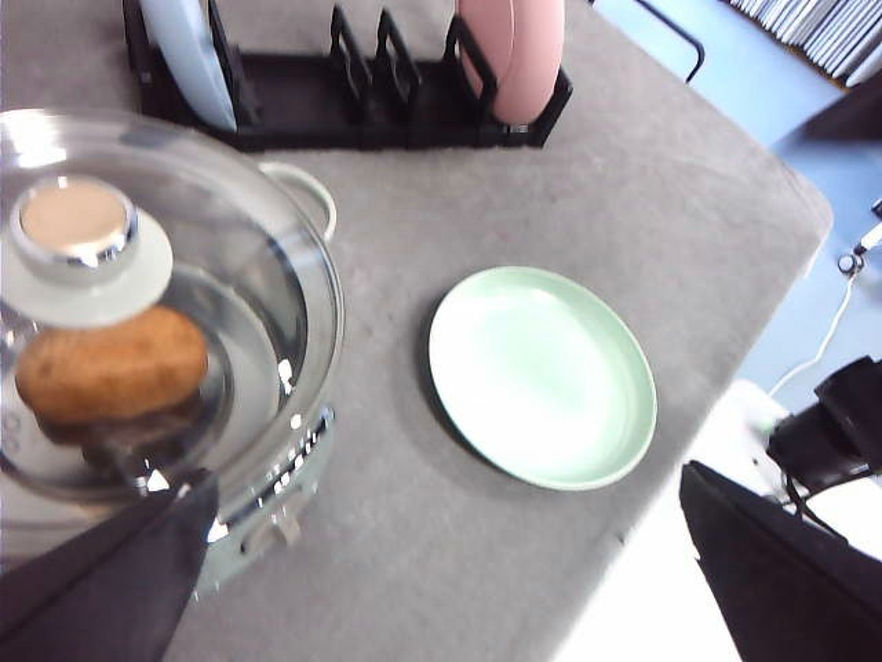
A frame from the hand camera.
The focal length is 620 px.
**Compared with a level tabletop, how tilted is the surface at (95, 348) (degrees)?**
24

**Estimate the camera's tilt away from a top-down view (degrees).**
37

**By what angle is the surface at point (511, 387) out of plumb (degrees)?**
89

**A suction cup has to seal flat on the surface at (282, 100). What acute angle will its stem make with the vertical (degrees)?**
1

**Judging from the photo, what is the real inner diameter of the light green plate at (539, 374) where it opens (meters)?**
0.20

